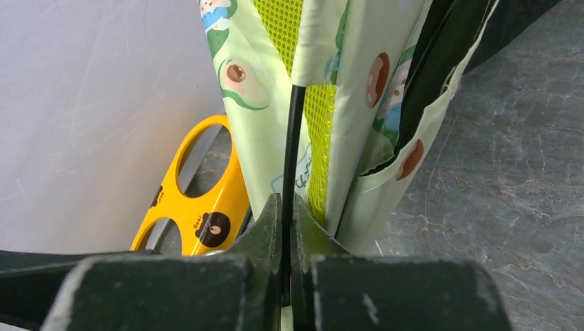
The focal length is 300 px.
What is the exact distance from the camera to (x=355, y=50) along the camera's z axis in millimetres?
90

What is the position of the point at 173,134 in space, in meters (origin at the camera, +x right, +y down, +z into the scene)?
(-0.217, -0.059, 0.549)

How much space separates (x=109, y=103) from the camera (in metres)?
0.46

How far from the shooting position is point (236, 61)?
0.655 feet

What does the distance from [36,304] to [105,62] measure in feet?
1.31

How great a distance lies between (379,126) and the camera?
11.1 centimetres

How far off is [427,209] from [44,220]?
1.799ft

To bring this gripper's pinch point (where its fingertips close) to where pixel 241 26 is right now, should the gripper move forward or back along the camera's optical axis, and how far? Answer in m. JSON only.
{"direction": "forward", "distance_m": 0.058}

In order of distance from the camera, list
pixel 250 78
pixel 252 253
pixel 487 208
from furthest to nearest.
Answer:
pixel 487 208 > pixel 250 78 > pixel 252 253

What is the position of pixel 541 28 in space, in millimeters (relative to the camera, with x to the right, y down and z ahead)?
(262, -144, 307)

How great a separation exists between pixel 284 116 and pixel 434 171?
20.9 cm

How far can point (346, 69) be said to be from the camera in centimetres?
9.2

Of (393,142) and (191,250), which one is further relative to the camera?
(191,250)

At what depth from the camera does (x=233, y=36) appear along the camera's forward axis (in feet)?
0.67

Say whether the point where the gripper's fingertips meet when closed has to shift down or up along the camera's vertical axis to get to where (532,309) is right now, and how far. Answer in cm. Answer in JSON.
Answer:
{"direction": "down", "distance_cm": 10.0}

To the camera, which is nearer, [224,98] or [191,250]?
[224,98]

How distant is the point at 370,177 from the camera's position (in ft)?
0.37

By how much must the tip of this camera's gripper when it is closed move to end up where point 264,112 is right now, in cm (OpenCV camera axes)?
(-1.4, -5.2, 4.0)

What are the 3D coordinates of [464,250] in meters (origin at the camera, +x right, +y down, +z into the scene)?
(0.165, 0.080, 0.280)

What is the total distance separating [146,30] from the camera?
1.504ft

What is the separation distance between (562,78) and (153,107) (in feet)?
1.79

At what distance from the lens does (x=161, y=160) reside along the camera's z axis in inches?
21.74

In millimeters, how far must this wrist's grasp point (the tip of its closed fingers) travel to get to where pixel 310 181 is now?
26

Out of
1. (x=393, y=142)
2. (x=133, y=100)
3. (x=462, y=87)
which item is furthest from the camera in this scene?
(x=133, y=100)

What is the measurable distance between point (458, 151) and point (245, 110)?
240 millimetres

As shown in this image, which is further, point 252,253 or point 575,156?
point 575,156
